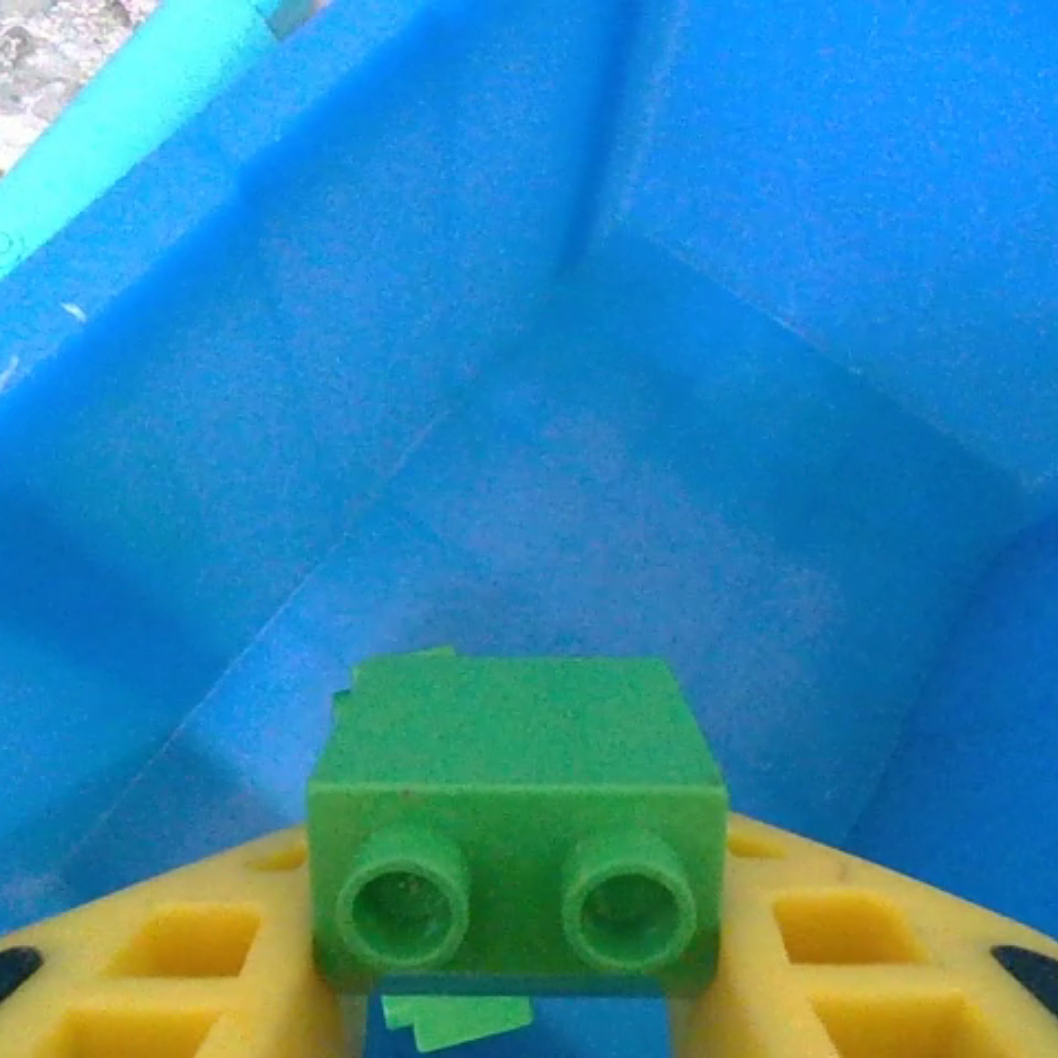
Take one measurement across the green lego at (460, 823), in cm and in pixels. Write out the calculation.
True size: about 3.2 cm
Opposite edges: (309, 823), (724, 823)
Size in the image = 724 - 309 = 415 px
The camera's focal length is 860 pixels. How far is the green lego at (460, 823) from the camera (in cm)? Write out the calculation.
Depth = focal length * true size / size in the image = 860 * 3.2 / 415 = 6.6 cm
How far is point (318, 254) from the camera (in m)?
0.117
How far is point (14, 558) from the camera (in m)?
0.100
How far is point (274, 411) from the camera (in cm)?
13.3
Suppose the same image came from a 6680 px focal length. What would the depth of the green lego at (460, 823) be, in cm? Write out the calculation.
Depth = focal length * true size / size in the image = 6680 * 3.2 / 415 = 51.5 cm
